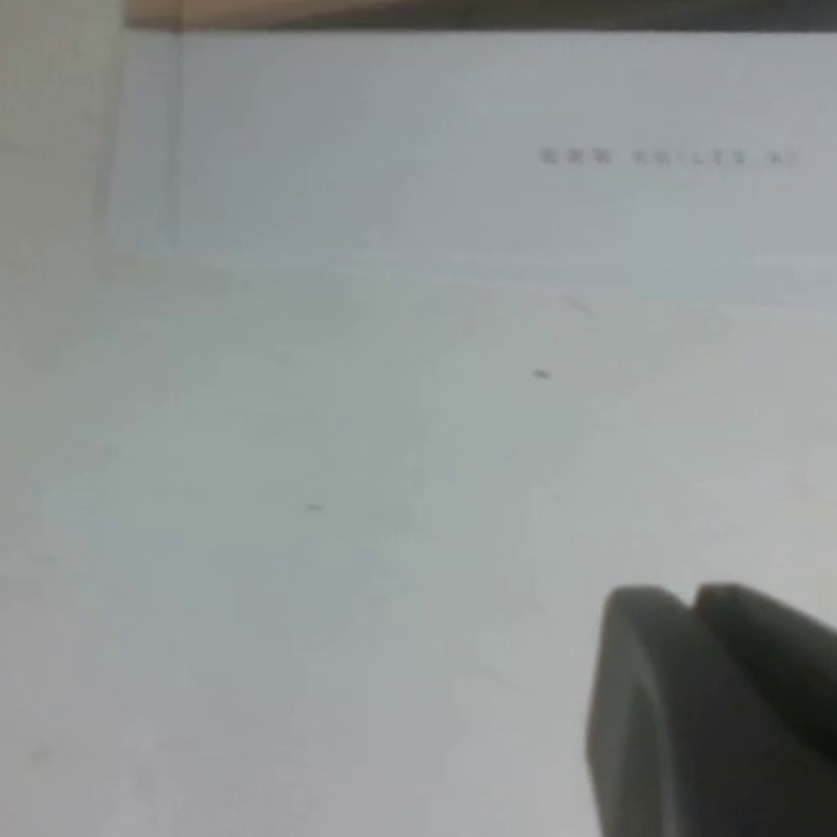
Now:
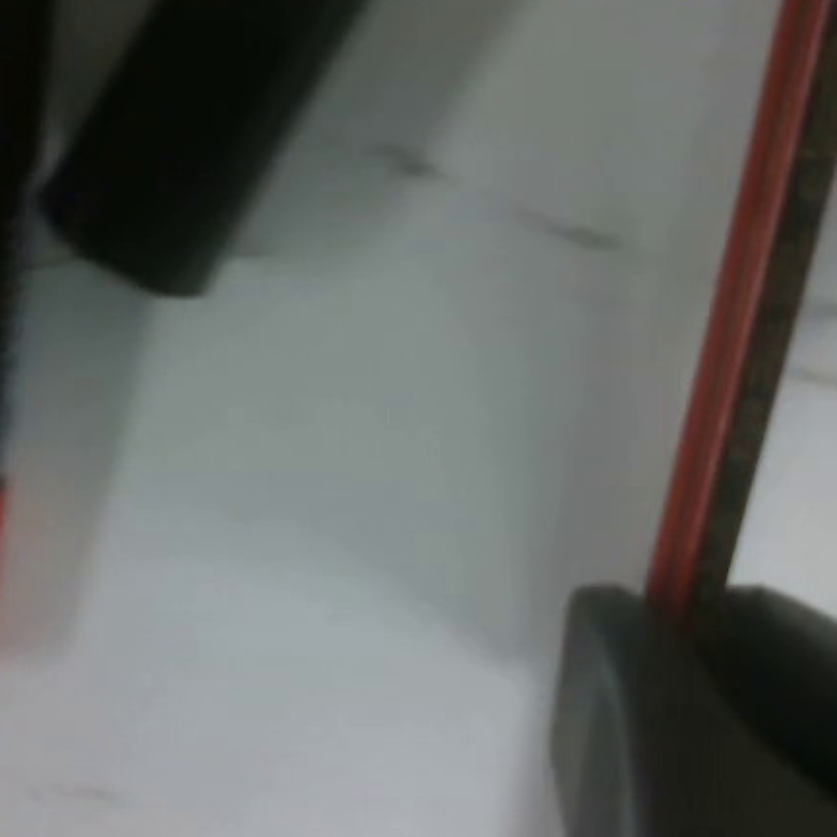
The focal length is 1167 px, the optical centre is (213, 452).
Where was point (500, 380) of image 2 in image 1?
out of view
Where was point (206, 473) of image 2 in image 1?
out of view
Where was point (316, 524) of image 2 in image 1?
out of view
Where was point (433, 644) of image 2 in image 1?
out of view
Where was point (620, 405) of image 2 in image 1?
out of view
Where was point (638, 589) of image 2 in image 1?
on the gripper
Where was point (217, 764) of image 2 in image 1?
out of view
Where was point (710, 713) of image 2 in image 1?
on the gripper
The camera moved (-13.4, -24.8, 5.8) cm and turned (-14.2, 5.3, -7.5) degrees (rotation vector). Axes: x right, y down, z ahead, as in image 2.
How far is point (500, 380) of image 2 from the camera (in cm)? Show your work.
In image 1: out of view, so can't triangulate
Depth by eye ~ 12.8 cm
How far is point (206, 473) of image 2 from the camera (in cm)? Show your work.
In image 1: out of view, so can't triangulate
Depth by eye ~ 13.3 cm
